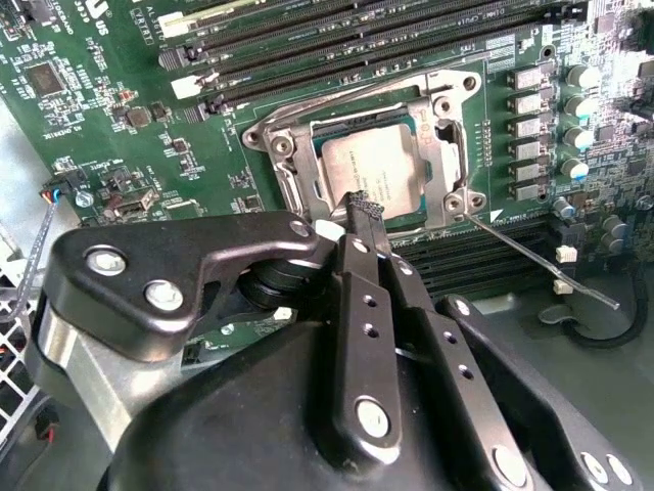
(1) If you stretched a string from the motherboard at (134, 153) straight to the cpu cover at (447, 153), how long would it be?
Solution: 13.7 cm
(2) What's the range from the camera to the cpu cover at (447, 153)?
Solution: 16.5 cm
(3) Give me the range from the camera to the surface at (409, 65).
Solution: 16.2 cm
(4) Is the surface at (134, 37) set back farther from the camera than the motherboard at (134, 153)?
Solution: No
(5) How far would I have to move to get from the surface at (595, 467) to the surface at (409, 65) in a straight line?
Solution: 14.4 cm
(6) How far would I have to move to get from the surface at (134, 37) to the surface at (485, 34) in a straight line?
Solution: 13.7 cm
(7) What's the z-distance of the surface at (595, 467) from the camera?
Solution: 7.8 cm
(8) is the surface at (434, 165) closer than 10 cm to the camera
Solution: No
